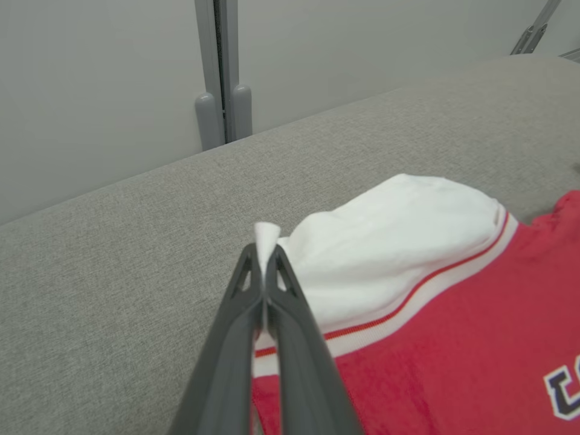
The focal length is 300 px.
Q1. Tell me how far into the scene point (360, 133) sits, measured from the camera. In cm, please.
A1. 29.3

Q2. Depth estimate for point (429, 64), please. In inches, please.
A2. 32.1

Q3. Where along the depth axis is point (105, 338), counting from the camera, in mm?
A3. 153

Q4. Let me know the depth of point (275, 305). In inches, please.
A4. 3.1

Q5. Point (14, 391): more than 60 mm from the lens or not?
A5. Yes

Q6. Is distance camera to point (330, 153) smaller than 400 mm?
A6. Yes

